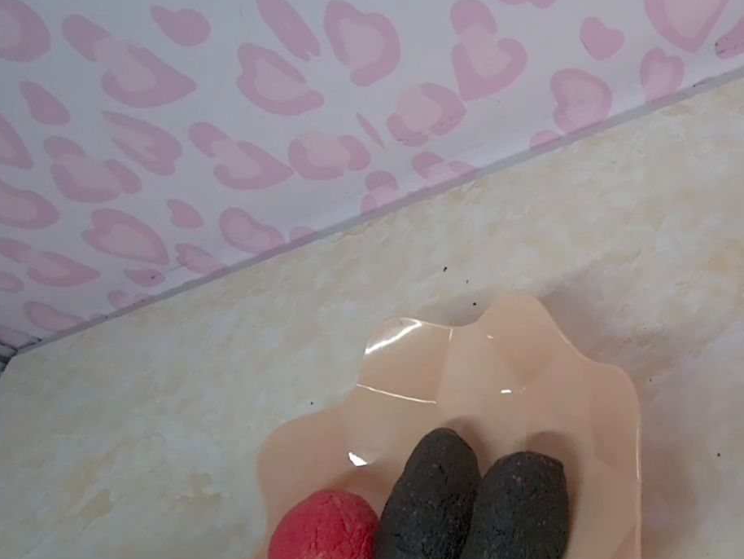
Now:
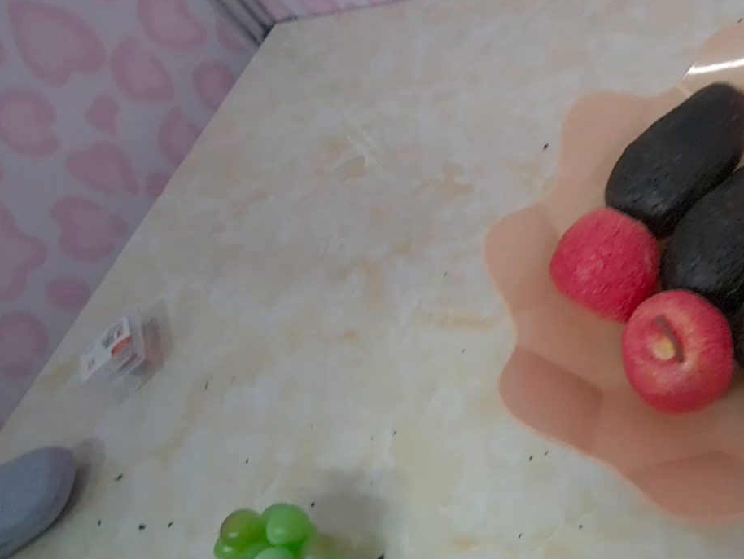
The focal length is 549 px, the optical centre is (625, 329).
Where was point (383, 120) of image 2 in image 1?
[129, 441]
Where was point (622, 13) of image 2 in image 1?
[349, 279]
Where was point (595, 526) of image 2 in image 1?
out of view
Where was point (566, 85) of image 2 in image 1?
[305, 363]
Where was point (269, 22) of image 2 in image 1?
[8, 352]
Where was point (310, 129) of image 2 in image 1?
[50, 472]
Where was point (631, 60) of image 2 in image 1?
[359, 325]
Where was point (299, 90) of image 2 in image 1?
[37, 428]
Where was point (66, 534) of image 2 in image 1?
out of view
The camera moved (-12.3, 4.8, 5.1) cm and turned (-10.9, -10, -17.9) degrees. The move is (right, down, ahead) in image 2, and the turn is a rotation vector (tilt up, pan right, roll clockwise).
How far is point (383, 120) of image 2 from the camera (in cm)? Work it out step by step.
Match in image 1: (129, 441)
Lens distortion: small, but non-square pixels can throw off triangulation
Depth ~ 50.5 cm
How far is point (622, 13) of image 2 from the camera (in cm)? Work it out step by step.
Match in image 1: (349, 279)
Lens distortion: small, but non-square pixels can throw off triangulation
Depth ~ 46.2 cm
